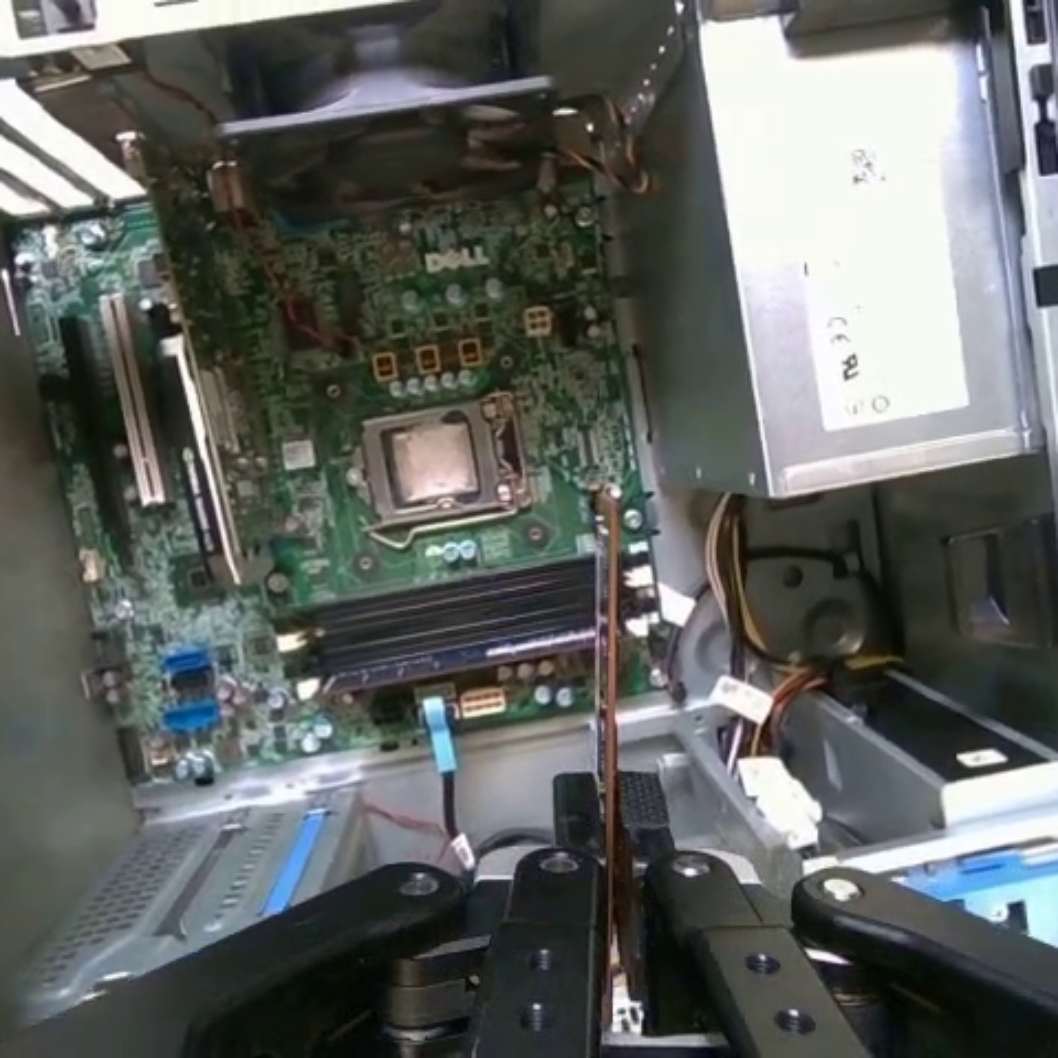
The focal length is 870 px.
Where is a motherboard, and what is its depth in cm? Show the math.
Pixel: (340, 435)
Edges: (64, 495), (626, 398)
Size in the image = √((626 − 64)² + (495 − 398)²) = 570 px
Real size ≈ 24.4 cm
Depth = focal length × real size ÷ size in the image = 870 × 24.4 ÷ 570 = 37.2 cm
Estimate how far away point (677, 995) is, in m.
0.103
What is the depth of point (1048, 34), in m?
0.227
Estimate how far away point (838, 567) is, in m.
0.403
